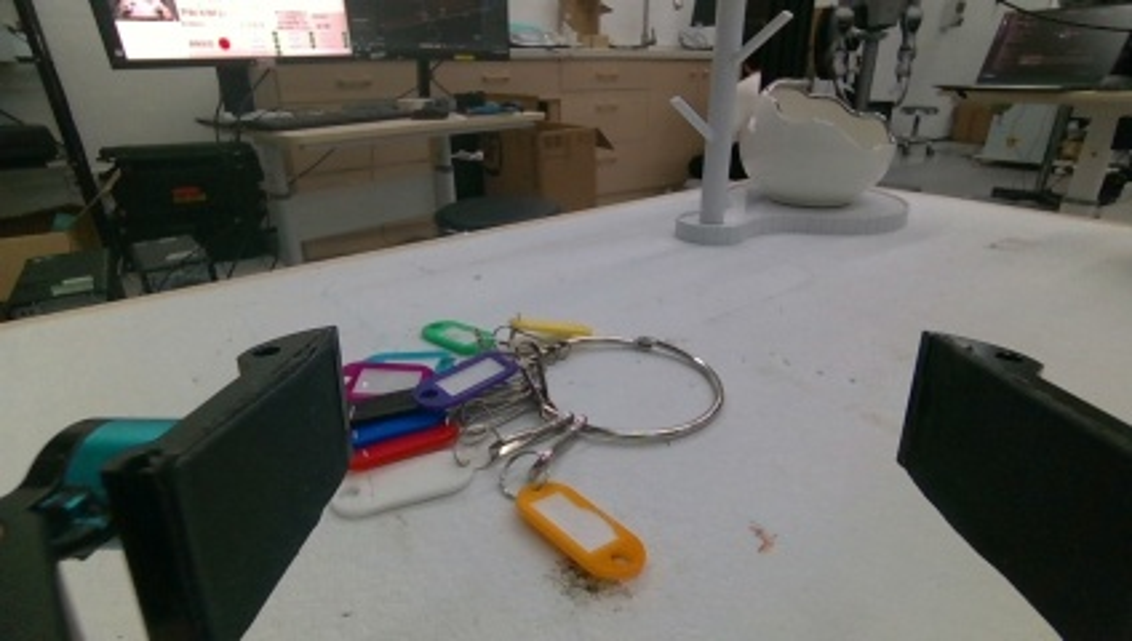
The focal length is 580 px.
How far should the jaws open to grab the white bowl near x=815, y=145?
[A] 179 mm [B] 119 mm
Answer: B
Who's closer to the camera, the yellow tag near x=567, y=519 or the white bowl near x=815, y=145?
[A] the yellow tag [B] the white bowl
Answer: A
